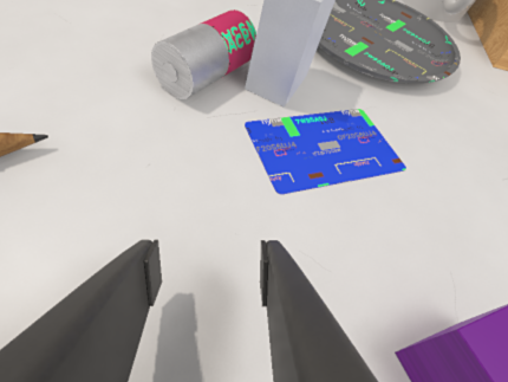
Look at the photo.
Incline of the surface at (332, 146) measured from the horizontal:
0 deg
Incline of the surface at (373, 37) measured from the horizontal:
0 deg
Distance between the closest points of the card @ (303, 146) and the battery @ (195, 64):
3 cm
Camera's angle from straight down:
38 deg
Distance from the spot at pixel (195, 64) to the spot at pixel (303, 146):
8 cm
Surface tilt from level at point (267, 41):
90 deg
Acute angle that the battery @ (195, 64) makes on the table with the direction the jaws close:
51 deg
